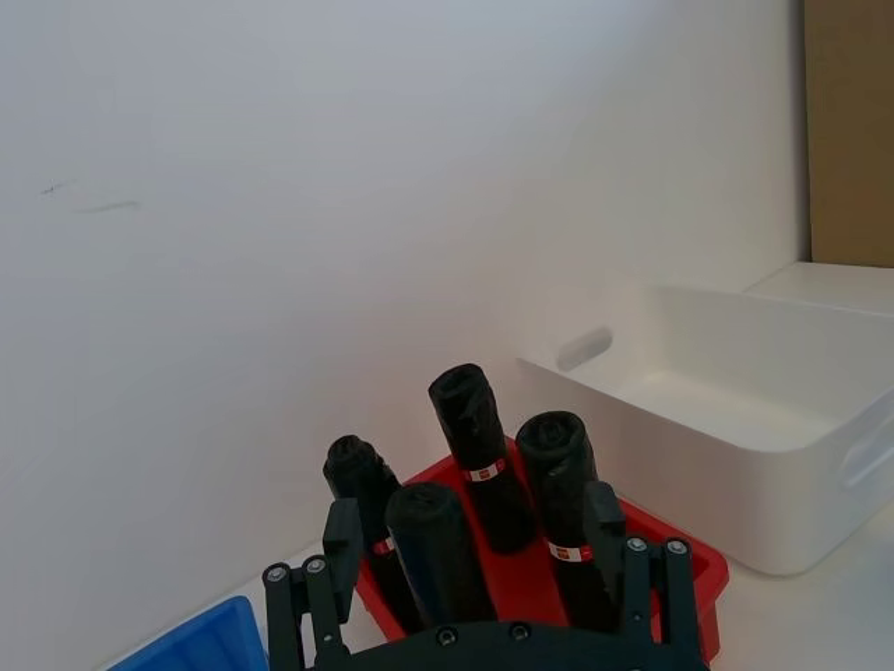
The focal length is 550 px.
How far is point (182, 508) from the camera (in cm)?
47.1
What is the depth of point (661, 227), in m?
0.686
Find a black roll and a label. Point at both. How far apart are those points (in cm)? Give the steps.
Black roll: pixel (461, 394), depth ≈ 39.1 cm
Label: pixel (485, 474), depth ≈ 41.4 cm
Difference across the image ≈ 6.5 cm
Depth difference = 41.4 - 39.1 = 2.3 cm
Straight-line distance = √(difference across the image² + depth difference²) = √(6.5² + 2.3²) = 6.9 cm
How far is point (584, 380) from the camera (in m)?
0.600
